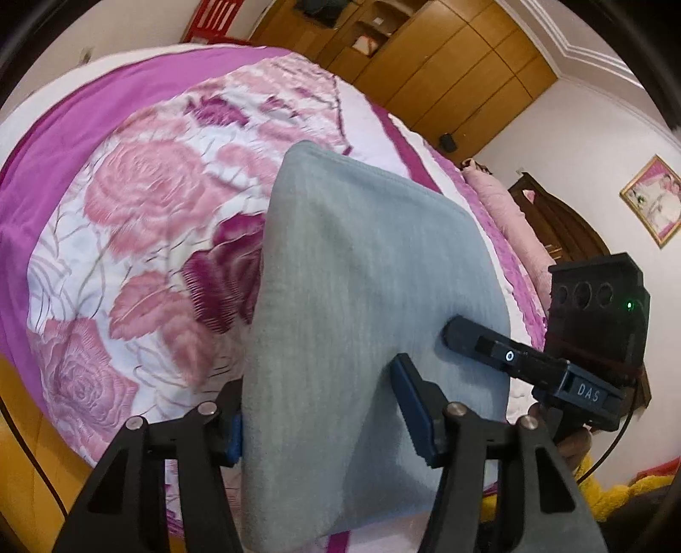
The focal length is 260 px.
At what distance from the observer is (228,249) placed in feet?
0.641

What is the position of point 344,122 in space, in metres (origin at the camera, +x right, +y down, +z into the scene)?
(0.041, -0.403, 0.531)

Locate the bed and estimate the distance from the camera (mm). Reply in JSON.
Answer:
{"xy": [141, 221], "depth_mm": 153}

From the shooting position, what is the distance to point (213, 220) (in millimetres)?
196

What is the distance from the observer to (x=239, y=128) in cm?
26.9

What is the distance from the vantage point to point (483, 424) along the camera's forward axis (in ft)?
0.202

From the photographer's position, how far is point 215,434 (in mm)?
65

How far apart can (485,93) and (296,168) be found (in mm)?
3223

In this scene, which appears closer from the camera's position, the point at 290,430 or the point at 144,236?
the point at 290,430

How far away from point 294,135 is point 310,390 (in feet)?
1.173

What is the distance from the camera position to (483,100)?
1922mm

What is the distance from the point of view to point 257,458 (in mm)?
70

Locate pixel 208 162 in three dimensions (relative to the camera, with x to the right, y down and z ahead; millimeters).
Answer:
(-117, -126, 215)

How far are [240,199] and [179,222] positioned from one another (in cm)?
6.5

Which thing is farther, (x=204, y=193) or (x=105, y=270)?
(x=204, y=193)

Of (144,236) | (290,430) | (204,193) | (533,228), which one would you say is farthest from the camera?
(533,228)

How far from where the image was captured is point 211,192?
0.204 meters

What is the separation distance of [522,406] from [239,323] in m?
0.551

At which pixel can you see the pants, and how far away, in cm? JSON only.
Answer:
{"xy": [362, 297], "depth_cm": 11.9}
